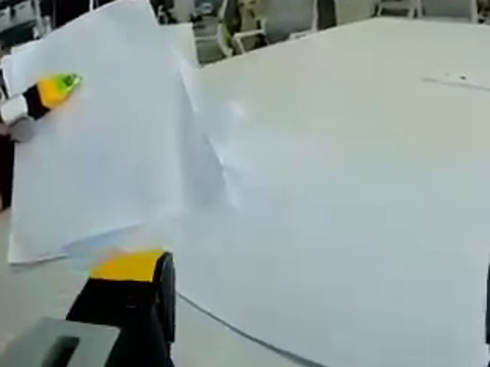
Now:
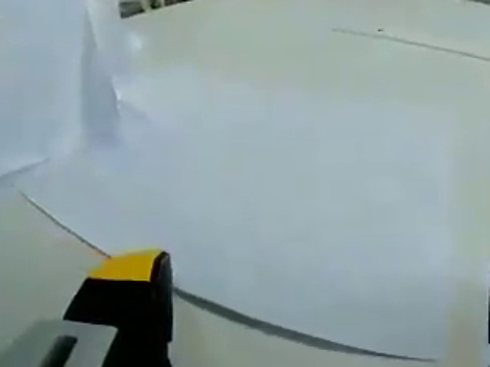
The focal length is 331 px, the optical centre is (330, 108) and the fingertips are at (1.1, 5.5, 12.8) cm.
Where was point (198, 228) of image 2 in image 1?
[299, 292]
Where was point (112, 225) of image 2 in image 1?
[218, 290]
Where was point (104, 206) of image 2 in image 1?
[210, 272]
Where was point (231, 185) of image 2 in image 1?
[331, 251]
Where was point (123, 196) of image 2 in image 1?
[228, 263]
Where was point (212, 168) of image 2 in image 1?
[313, 235]
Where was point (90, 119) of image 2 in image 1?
[191, 185]
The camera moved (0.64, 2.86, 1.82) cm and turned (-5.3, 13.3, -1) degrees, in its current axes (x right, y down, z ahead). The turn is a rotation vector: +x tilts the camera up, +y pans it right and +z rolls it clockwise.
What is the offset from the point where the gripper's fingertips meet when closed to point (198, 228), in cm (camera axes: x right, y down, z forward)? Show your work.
Same point in image 1: (299, 292)
Lens distortion: too large to triangulate
Depth: about 14.5 cm
Right of the camera: about -6.4 cm
Down from the camera: about 5.8 cm
Offset = (right, down, depth) - fingertips = (-6.4, 5.8, 14.5) - (1.1, 5.5, 12.8) = (-7.5, 0.3, 1.7) cm
If I closed now, would that point be between the fingertips? no
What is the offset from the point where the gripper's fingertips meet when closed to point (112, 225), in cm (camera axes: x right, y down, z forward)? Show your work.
Same point in image 1: (218, 290)
Lens distortion: too large to triangulate
Depth: about 13.6 cm
Right of the camera: about -11.3 cm
Down from the camera: about 6.0 cm
Offset = (right, down, depth) - fingertips = (-11.3, 6.0, 13.6) - (1.1, 5.5, 12.8) = (-12.4, 0.5, 0.8) cm
If I closed now, would that point be between the fingertips? no
